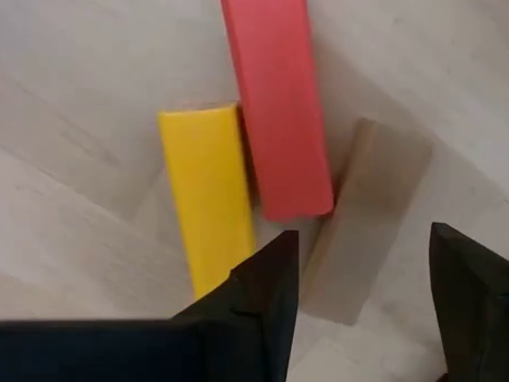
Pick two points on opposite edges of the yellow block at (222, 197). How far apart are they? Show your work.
Real size ≈ 2.4 cm
Edges: (175, 206), (249, 192)
Size in the image = √((249 - 175)² + (206 - 192)²) = 75 px
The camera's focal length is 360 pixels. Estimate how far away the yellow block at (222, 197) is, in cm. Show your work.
Distance = focal length × real size / size in the image = 360 × 2.4 / 75 = 11.5 cm
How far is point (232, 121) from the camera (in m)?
0.11
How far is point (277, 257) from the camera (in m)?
0.09
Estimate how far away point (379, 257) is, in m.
0.14
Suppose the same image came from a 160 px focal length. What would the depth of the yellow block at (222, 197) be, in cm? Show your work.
Distance = focal length × real size / size in the image = 160 × 2.4 / 75 = 5.1 cm
